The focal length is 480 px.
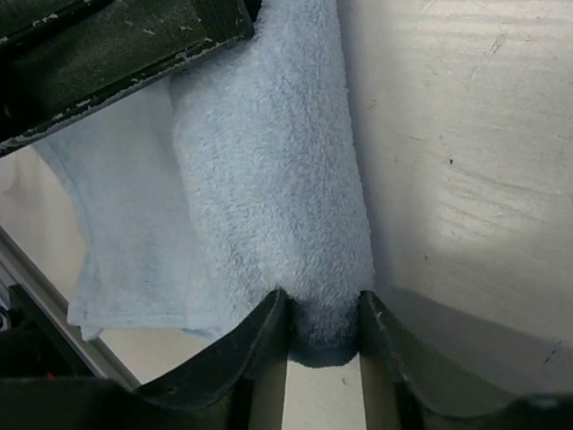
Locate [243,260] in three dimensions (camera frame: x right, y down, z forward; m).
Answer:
(-0.014, 0.015, 0.153)

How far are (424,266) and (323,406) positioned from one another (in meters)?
0.081

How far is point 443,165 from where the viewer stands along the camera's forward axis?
0.132m

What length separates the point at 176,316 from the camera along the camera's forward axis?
0.241m

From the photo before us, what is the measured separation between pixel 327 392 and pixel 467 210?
3.81 inches

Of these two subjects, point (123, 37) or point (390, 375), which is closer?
point (390, 375)

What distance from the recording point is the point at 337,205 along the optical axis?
14.3cm

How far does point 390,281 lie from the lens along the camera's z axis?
15.2cm

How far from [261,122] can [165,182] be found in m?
0.098

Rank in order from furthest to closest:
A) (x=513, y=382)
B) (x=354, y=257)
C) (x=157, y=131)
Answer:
(x=157, y=131), (x=354, y=257), (x=513, y=382)

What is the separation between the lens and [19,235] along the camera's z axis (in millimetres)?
511

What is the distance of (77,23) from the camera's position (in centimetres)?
13.0

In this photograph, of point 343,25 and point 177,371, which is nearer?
point 177,371

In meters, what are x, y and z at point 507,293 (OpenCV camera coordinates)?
(0.060, 0.021, 0.122)

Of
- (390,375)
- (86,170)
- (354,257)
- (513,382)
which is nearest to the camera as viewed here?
(390,375)

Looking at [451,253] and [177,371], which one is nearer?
[177,371]

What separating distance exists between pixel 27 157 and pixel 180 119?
0.342m

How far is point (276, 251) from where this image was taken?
14.5 centimetres

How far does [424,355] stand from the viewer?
0.291 ft

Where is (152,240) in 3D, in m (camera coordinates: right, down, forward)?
(-0.067, 0.013, 0.244)

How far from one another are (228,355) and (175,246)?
0.146 meters

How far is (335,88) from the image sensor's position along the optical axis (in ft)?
0.470
